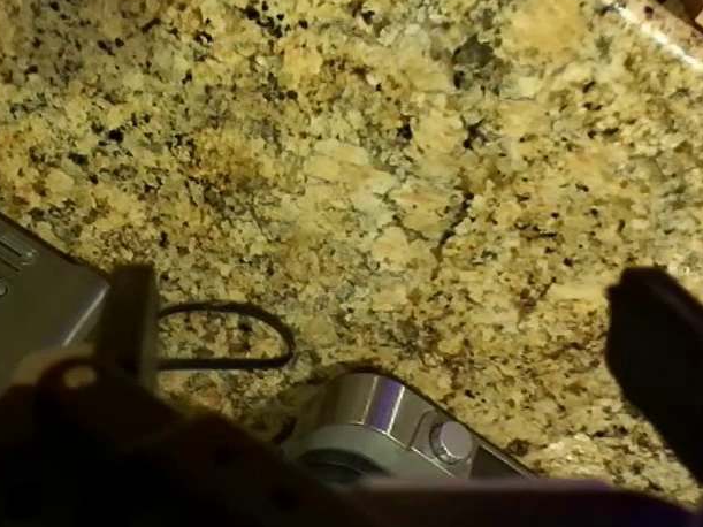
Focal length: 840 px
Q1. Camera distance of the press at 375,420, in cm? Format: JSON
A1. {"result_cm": 67.1}

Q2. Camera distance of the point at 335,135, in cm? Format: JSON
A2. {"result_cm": 60.5}

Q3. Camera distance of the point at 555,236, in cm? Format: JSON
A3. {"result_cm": 62.1}

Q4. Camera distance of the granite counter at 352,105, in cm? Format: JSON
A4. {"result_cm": 59.0}

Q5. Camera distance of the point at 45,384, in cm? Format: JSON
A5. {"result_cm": 11.0}

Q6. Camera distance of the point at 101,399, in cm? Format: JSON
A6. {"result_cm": 10.8}

